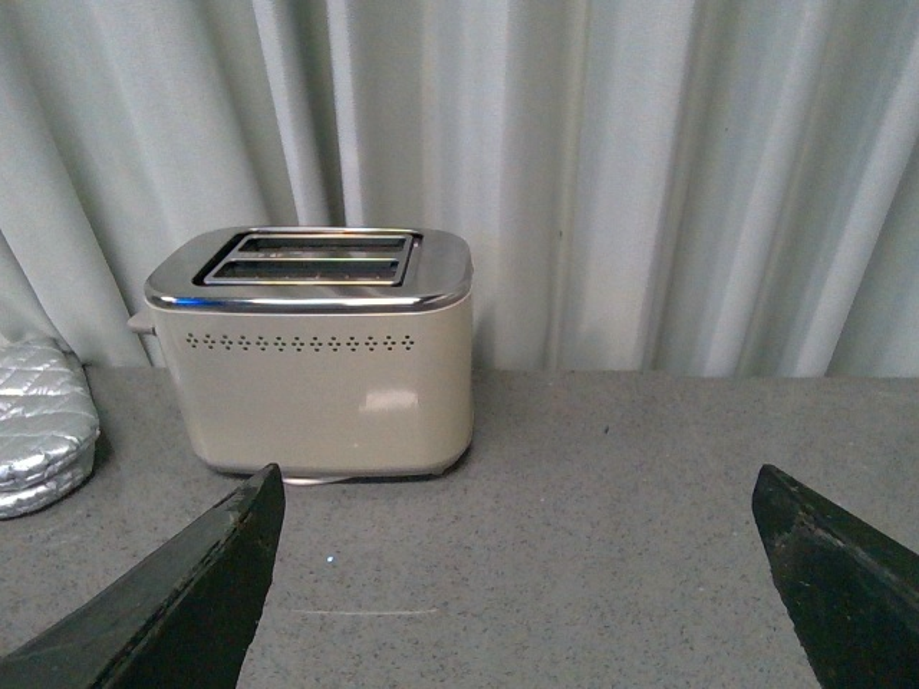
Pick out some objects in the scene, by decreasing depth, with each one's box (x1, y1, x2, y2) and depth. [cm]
white curtain: [0, 0, 919, 376], 59.3 cm
silver foil bag: [0, 339, 99, 518], 50.1 cm
beige toaster: [132, 227, 472, 478], 42.4 cm

